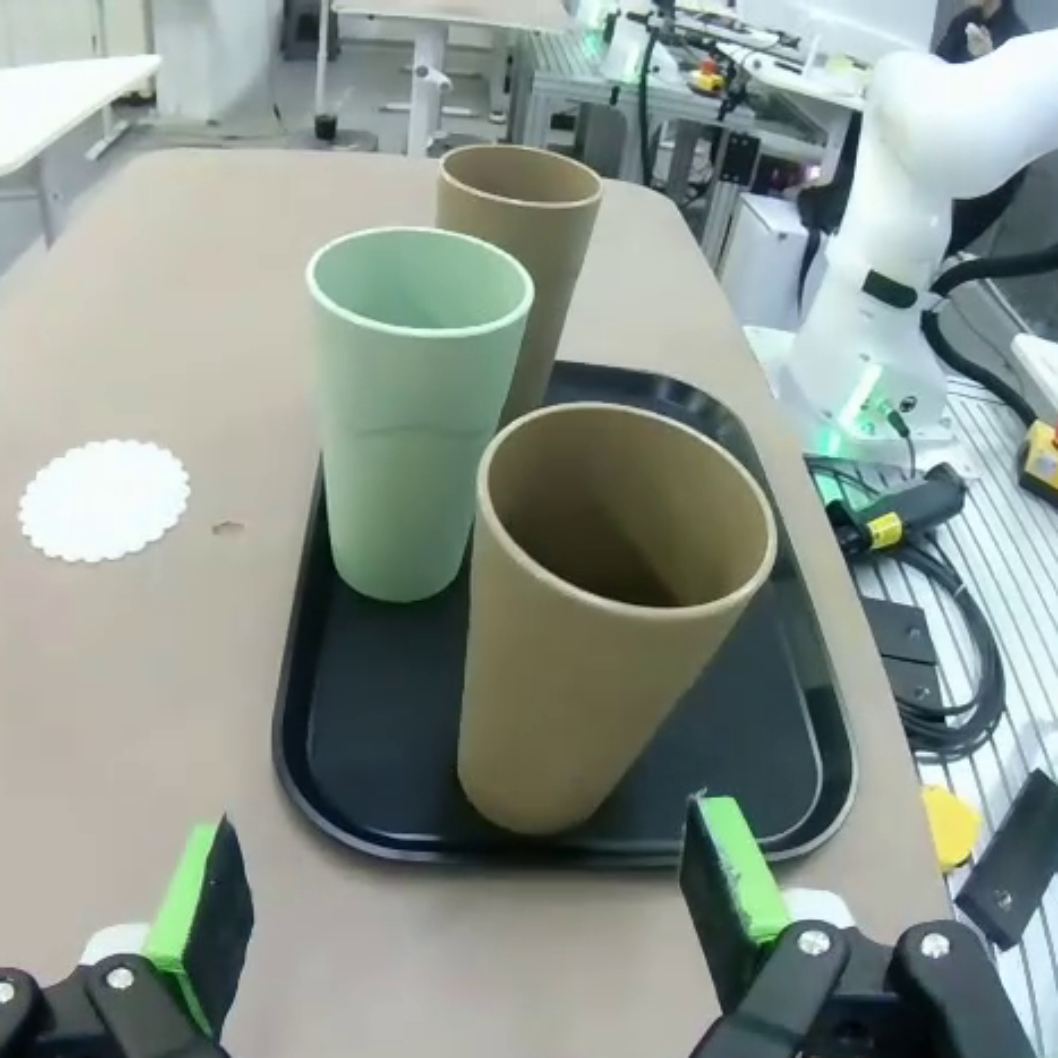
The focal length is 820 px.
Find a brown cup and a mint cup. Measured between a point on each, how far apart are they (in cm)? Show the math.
Brown cup: at (624, 531), depth: about 28.0 cm
Mint cup: at (436, 361), depth: about 28.2 cm
Difference in the image plane: about 8.8 cm
Depth difference = 28.2 - 28.0 = 0.2 cm
Straight-line distance = sqrt(difference in the image plane^2 + depth difference^2) = sqrt(8.8^2 + 0.2^2) = 8.8 cm
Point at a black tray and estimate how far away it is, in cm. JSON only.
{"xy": [365, 712], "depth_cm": 35.4}
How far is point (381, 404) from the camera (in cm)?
29.8
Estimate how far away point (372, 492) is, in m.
0.34
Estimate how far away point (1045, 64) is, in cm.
47.4
